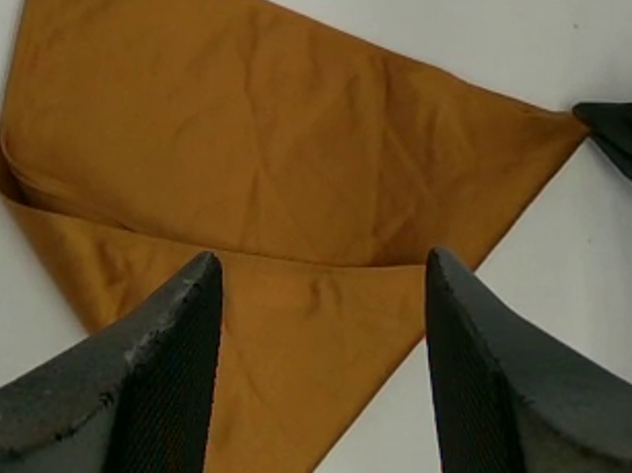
Pick the farther one: the spot at (31,60) or the spot at (577,77). Format: JSON
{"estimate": "spot at (577,77)"}
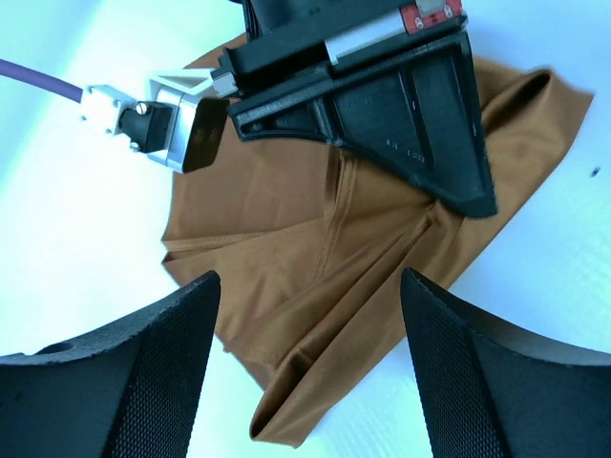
Pick the farther one: the spot at (182,383) or the spot at (487,57). Format: JSON
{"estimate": "spot at (487,57)"}
